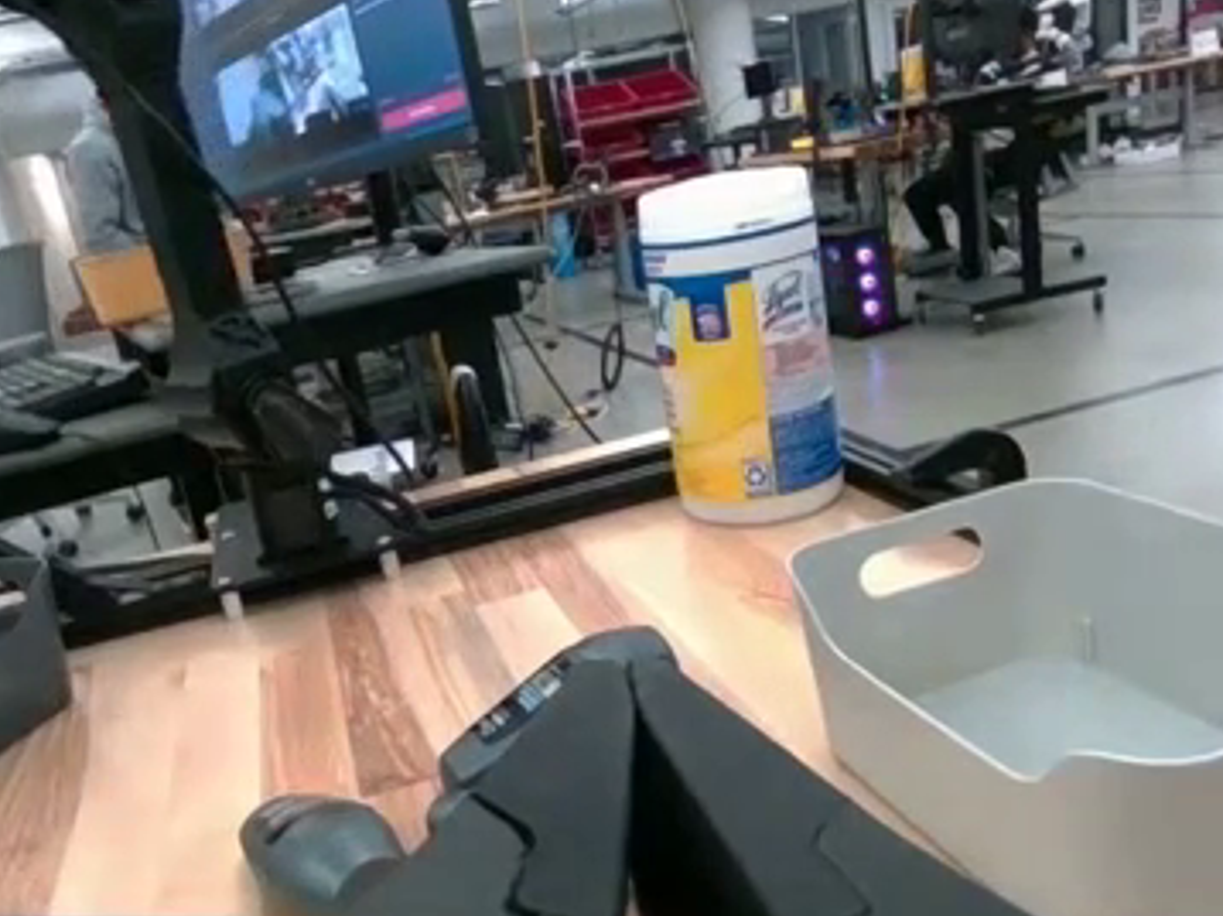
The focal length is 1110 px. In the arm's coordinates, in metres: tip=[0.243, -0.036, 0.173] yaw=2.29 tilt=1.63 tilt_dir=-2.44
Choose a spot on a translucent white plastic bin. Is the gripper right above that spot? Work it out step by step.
Translucent white plastic bin: pixel (1170, 712)
Where the gripper would land: below the image
Gap right in the image ~ 0.207 m
Gap up in the image ~ 0.282 m
Image right, in the arm's axes = (cos(yaw), sin(yaw)) = (cos(2.29), sin(2.29)) = (-0.659, 0.752)
Image up, in the arm's axes = (-sin(yaw), cos(yaw)) = (-0.752, -0.659)
Move = gap right * image right + gap up * image up = 0.207 * (-0.659, 0.752) + 0.282 * (-0.752, -0.659) = (-0.348, -0.030) m
Target = tip + move = (0.243, -0.036) + (-0.348, -0.030) = (-0.105, -0.066) m
Distance to move = sqrt((-0.348)**2 + (-0.030)**2) = 0.349 m
Lined up (within 0.02 m)? 0.349 >= 0.02, so no
